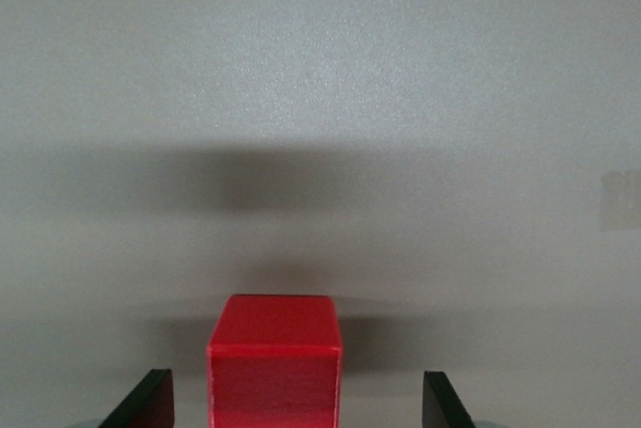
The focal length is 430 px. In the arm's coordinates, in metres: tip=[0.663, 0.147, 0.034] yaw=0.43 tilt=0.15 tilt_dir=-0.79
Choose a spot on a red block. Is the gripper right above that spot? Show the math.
Red block: at (275, 346)
Going straight down, the gripper lands at: (299, 380)
Error right in the image ≈ -0.008 m
Error up in the image ≈ 0.014 m
Image right, in the arm's axes = (cos(yaw), sin(yaw)) = (cos(0.43), sin(0.43)) = (0.909, 0.417)
Image up, in the arm's axes = (-sin(yaw), cos(yaw)) = (-0.417, 0.909)
Move = error right * image right + error up * image up = -0.008 * (0.909, 0.417) + 0.014 * (-0.417, 0.909) = (-0.013, 0.009) m
New position = tip + move = (0.663, 0.147) + (-0.013, 0.009) = (0.650, 0.156) m
Distance to move = sqrt((-0.013)^2 + 0.009^2) = 0.016 m
Lined up (within 0.02 m)? 0.016 < 0.02, so yes
